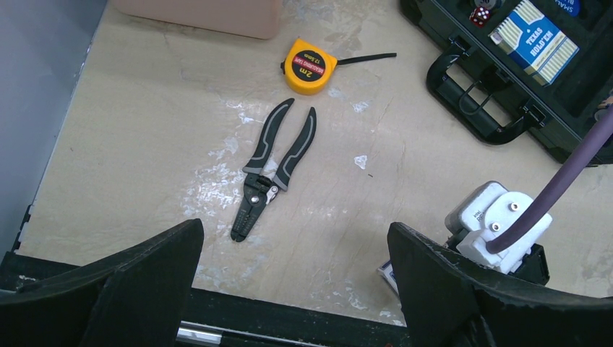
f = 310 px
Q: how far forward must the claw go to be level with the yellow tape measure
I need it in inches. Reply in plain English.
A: 10.3 inches.
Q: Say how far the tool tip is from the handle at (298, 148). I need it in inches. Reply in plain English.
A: 8.7 inches, roughly.
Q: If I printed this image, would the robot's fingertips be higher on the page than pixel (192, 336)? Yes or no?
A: Yes.
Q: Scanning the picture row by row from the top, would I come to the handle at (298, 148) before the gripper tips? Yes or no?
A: Yes.
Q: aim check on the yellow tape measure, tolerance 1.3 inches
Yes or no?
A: no
